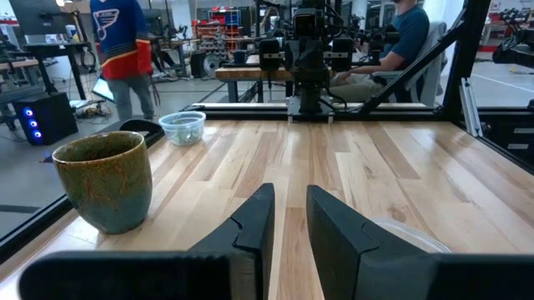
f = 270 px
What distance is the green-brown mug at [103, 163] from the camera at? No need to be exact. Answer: That's 11 inches.
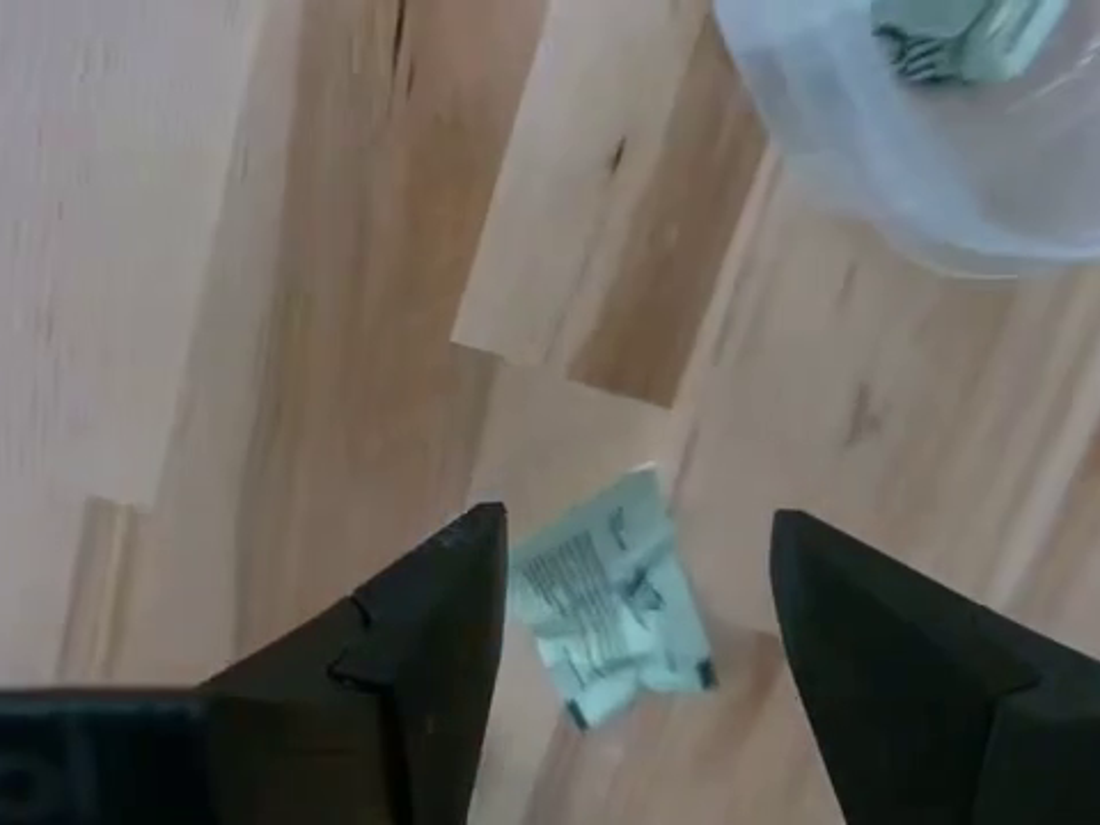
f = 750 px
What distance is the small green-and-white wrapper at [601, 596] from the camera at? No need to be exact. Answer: That's 6 inches.
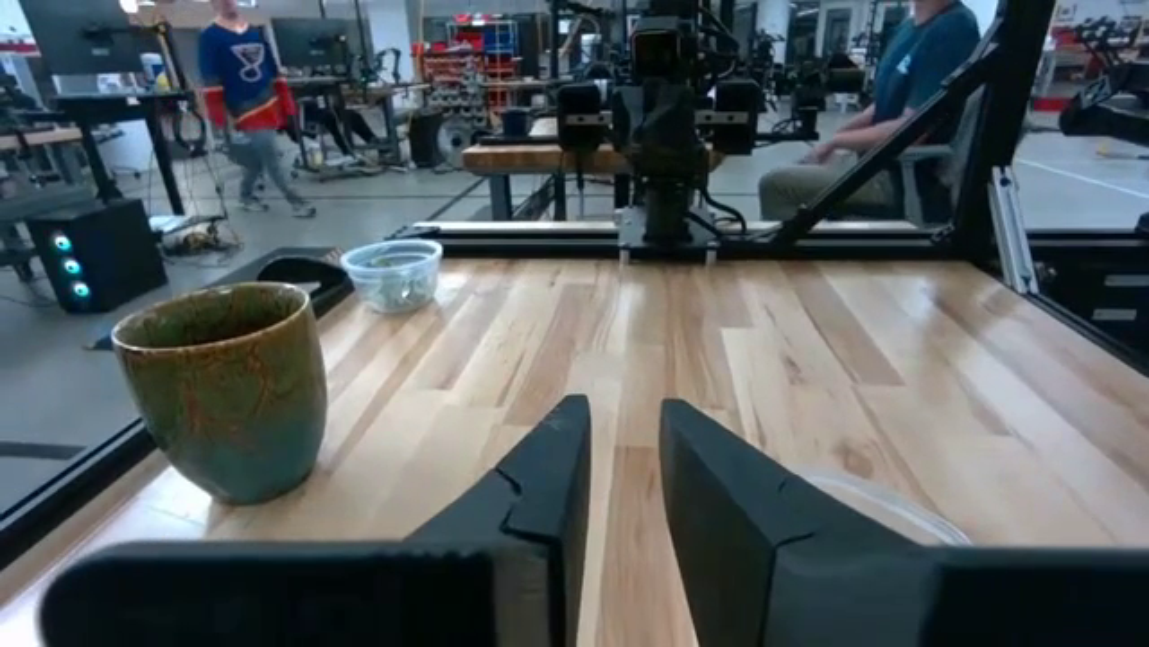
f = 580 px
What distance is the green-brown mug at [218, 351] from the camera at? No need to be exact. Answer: That's 11 inches.
